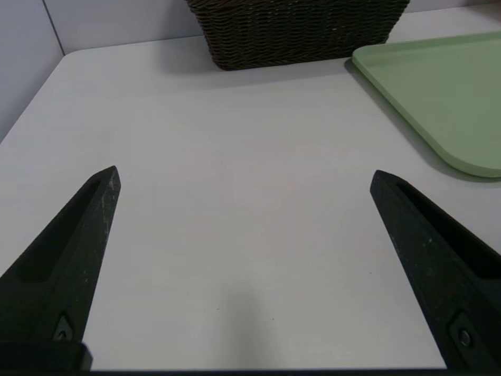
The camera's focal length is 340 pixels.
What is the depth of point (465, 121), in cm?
31.9
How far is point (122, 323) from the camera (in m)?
0.204
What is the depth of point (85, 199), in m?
0.101
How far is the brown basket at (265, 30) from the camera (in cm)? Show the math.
True span ≈ 24.1 cm
Edge pixels: (204, 33), (388, 33)
Apparent span = 388 − 204 = 184 px
Distance = focal length × true span ÷ apparent span = 340 × 24.1 ÷ 184 = 44.5 cm
